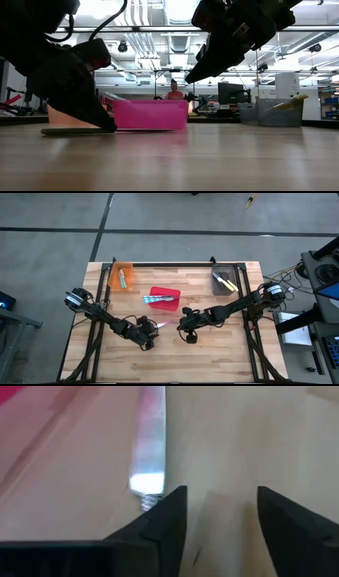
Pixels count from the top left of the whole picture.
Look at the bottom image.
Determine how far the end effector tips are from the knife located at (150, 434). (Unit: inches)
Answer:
about 2.2 in
